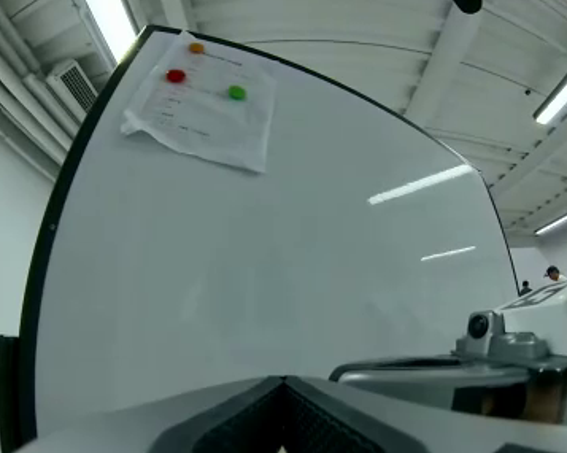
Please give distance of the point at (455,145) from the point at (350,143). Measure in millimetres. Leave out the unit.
2624
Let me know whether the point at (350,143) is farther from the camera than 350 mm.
yes
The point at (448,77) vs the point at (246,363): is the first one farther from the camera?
yes
